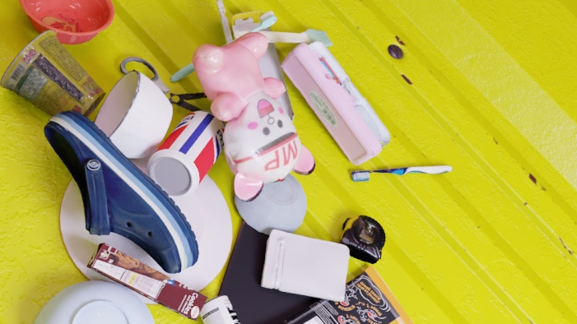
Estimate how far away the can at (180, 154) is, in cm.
100.7
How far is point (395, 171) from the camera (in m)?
1.173
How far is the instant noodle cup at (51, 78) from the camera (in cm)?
99.4
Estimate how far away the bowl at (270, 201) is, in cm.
105.5
